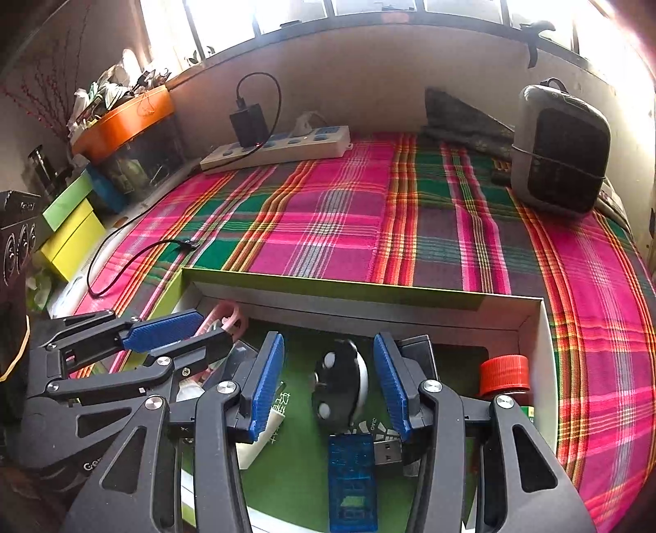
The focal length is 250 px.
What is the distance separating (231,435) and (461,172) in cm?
32.0

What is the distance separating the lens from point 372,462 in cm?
8.7

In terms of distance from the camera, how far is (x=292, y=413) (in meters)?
0.123

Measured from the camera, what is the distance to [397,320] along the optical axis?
138 millimetres

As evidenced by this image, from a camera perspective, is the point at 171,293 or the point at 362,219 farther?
the point at 362,219

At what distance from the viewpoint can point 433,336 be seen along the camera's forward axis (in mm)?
134

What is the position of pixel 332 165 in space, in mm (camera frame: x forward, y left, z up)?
(304, -8, 142)

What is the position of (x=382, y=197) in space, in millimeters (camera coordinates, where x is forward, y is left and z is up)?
(235, -55, 76)

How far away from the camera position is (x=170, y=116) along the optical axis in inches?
15.74

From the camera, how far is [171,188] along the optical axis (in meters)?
0.408

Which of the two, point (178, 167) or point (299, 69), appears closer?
point (299, 69)

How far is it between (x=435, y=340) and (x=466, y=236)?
0.335 ft

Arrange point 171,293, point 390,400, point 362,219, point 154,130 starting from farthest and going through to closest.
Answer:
point 154,130 > point 362,219 > point 171,293 > point 390,400

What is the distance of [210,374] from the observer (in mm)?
142

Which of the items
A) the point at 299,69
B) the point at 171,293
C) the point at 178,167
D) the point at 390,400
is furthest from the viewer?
the point at 178,167

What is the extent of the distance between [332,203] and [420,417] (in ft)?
0.696

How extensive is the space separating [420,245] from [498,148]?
9.38 inches

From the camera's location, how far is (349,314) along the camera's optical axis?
14.5 cm

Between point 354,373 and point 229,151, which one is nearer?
point 354,373

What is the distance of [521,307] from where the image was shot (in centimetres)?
10.4

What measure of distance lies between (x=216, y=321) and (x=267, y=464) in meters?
0.095

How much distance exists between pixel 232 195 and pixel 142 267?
149 mm

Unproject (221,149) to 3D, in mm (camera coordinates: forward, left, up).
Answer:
(397, 195, 234)
